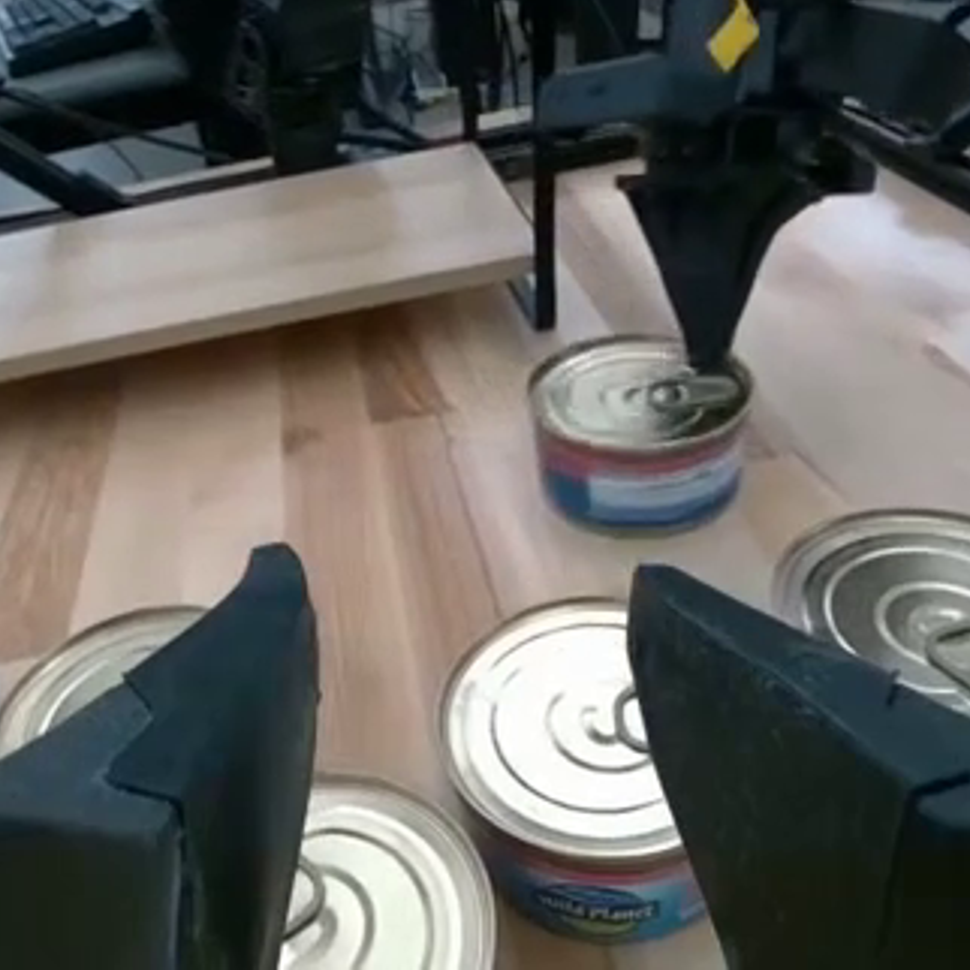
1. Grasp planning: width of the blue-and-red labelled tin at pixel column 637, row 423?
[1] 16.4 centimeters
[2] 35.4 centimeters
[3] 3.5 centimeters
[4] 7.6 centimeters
4
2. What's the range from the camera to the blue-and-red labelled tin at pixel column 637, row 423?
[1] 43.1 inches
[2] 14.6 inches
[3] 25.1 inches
2
